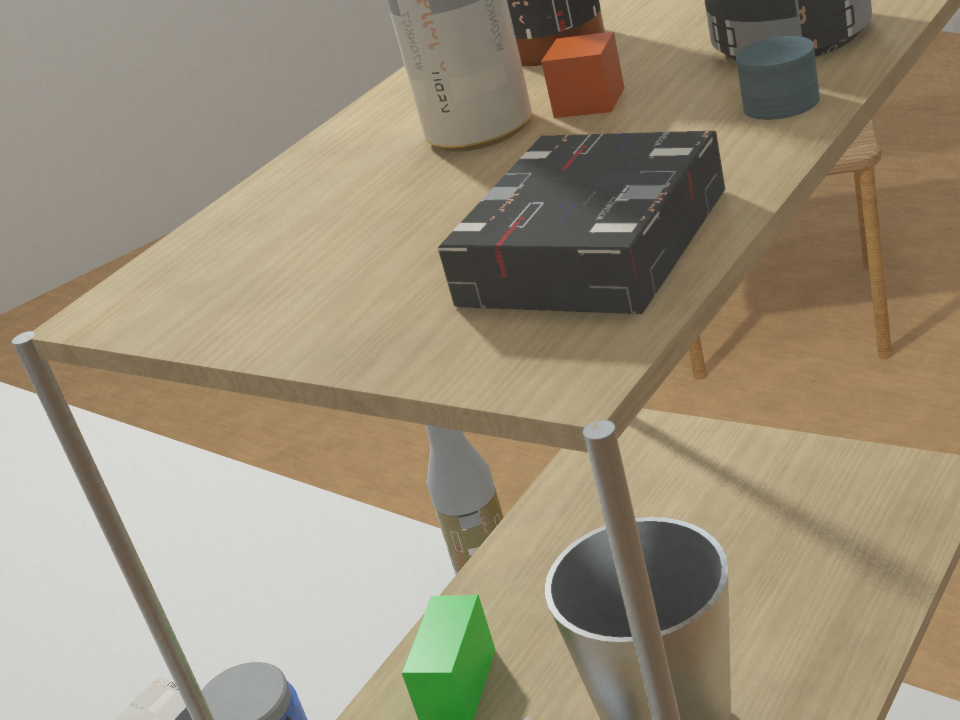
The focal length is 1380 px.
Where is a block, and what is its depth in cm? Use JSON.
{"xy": [449, 659], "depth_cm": 74.1}
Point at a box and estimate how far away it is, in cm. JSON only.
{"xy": [585, 223], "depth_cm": 48.7}
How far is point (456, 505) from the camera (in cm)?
125.6
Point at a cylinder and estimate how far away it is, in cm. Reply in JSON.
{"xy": [778, 77], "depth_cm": 57.9}
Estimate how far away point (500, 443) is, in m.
2.890
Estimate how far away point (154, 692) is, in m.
1.216
